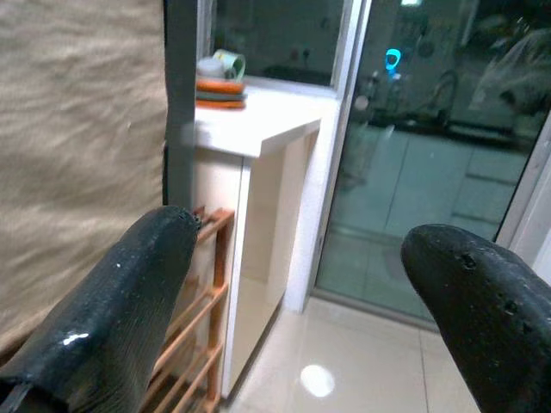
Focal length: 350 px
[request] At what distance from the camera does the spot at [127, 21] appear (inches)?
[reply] 13.6
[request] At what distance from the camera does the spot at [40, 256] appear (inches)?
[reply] 12.1
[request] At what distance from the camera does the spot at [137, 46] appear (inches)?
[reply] 14.3
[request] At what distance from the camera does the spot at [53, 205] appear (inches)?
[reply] 12.2
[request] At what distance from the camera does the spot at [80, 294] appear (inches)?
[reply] 2.4
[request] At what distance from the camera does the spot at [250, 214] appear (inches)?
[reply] 28.8
